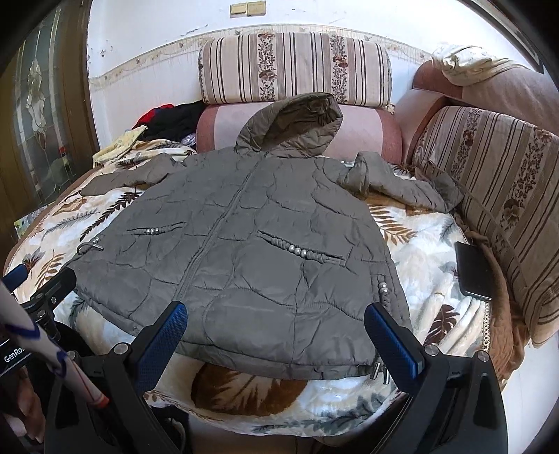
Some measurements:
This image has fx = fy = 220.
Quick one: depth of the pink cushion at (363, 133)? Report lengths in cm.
66.1cm
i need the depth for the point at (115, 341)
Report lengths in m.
0.211m
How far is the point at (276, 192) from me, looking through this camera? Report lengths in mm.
443mm
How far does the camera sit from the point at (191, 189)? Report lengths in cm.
44.4cm
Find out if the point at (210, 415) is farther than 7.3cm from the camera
Yep
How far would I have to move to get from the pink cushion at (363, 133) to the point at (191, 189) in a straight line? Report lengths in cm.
61.4cm
